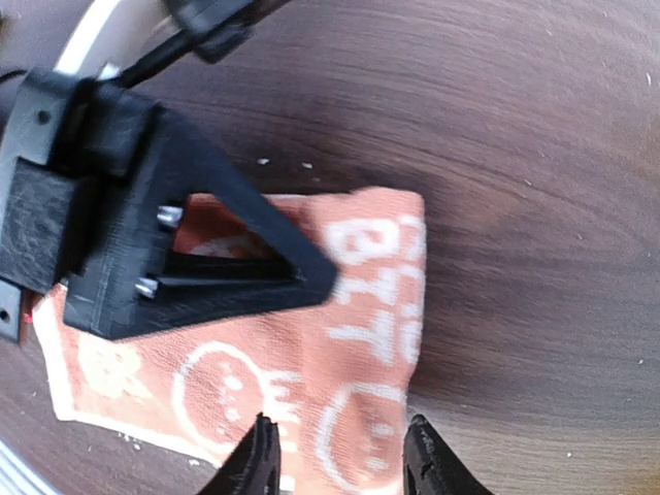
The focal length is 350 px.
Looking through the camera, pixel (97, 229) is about 7.5 cm away.
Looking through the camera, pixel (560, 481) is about 12.5 cm away.
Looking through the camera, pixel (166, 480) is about 15.5 cm away.
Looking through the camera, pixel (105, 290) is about 7.9 cm away.
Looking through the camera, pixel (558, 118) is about 14.0 cm away.
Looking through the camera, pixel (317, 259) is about 11.6 cm away.
